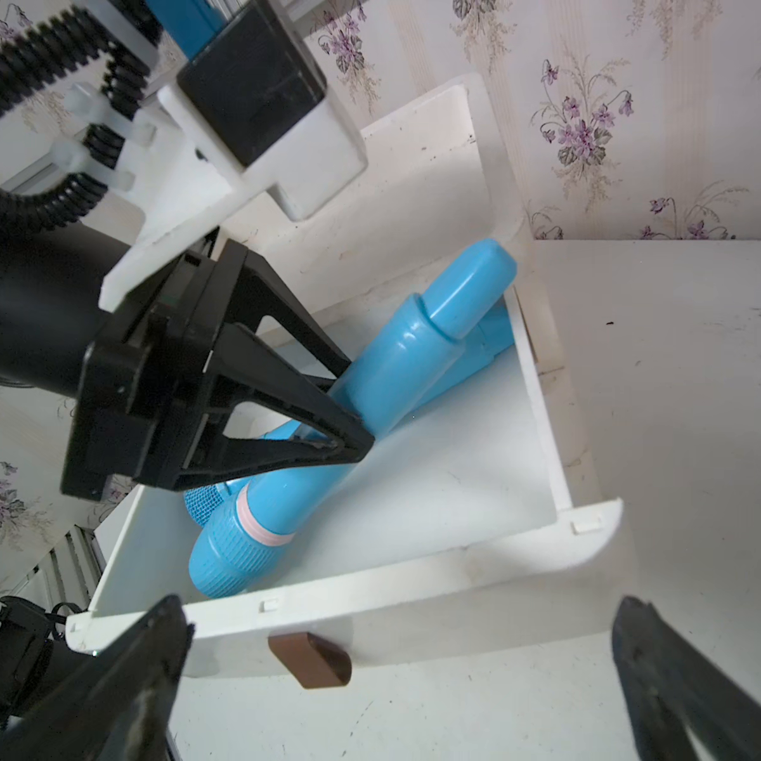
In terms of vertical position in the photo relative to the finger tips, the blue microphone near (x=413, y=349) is further up.
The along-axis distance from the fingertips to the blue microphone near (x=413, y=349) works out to 3.5 inches.
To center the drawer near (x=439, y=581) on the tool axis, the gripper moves 0.6 inches to the right and 1.4 inches down.
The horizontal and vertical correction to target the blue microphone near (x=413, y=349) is 0.3 inches to the right and 0.9 inches up.
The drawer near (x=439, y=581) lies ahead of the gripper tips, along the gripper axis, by 1.5 inches.
